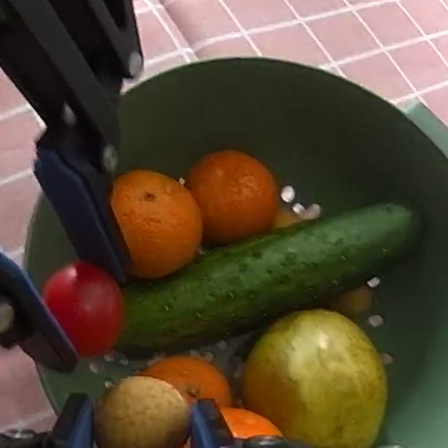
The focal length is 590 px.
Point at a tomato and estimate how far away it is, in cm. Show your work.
Pixel: (81, 294)
Opposite edges: (63, 268), (114, 342)
Size in the image = √((114 − 63)² + (342 − 268)²) = 90 px
Real size ≈ 2.8 cm
Depth = focal length × real size / size in the image = 590 × 2.8 / 90 = 18.4 cm
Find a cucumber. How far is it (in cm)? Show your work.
Pixel: (254, 280)
Opposite edges: (252, 237), (279, 316)
Size in the image = √((279 − 252)² + (316 − 237)²) = 83 px
Real size ≈ 3.5 cm
Depth = focal length × real size / size in the image = 590 × 3.5 / 83 = 24.9 cm
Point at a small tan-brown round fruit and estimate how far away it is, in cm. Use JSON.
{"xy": [142, 415], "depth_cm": 14.0}
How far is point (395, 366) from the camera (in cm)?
26.3
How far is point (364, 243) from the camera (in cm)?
23.7
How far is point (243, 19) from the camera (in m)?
0.34
